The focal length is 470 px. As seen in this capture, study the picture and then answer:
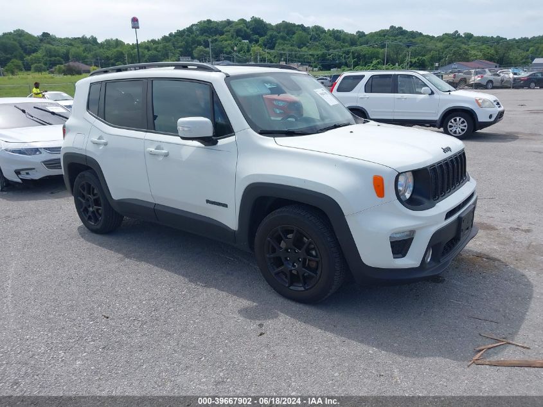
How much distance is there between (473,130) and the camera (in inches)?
487

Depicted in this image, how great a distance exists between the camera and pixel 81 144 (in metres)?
5.29

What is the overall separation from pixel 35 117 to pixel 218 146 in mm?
6382

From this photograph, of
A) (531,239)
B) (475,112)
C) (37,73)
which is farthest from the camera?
(37,73)

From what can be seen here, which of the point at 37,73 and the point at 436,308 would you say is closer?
the point at 436,308

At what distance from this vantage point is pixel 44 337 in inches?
136

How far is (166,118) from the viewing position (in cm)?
446

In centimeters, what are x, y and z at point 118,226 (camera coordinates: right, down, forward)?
(-183, 27, 561)

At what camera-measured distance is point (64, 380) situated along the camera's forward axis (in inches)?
117

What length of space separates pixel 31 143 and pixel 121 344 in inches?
220

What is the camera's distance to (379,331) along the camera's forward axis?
339cm

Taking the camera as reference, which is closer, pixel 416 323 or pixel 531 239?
pixel 416 323

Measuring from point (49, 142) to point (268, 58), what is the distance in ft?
247

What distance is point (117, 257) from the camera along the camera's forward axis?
495 centimetres

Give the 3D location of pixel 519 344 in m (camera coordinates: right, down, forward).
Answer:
(1.68, 0.96, 3.16)

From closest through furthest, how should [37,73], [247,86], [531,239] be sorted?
[247,86], [531,239], [37,73]

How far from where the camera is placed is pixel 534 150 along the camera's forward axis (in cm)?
1045

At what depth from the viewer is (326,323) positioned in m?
3.51

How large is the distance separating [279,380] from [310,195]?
4.20 ft

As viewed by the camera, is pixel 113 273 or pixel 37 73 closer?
pixel 113 273

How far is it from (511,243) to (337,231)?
2628mm

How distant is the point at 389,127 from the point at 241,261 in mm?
1954

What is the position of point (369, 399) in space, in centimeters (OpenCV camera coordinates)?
(57, 113, 270)
